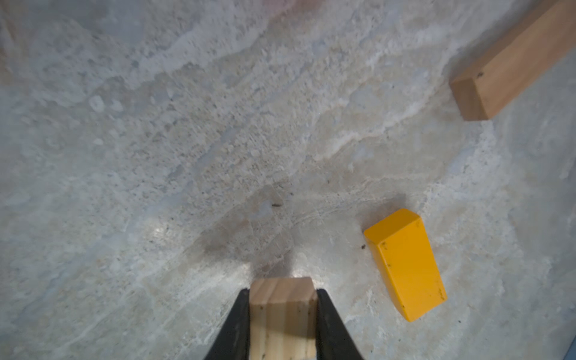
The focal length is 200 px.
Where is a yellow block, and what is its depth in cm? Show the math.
Pixel: (405, 265)
Edge pixels: (388, 216), (428, 311)
Apparent size = sqrt((428 - 388)^2 + (311 - 216)^2) = 103 px
True size ≈ 6.2 cm
Depth = focal length * true size / apparent size = 200 * 6.2 / 103 = 12.0 cm
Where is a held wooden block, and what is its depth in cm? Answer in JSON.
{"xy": [281, 312], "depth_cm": 7.9}
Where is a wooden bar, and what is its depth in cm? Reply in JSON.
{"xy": [514, 63], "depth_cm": 9.8}
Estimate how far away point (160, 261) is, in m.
0.105
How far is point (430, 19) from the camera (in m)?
0.100
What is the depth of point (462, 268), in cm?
14.1
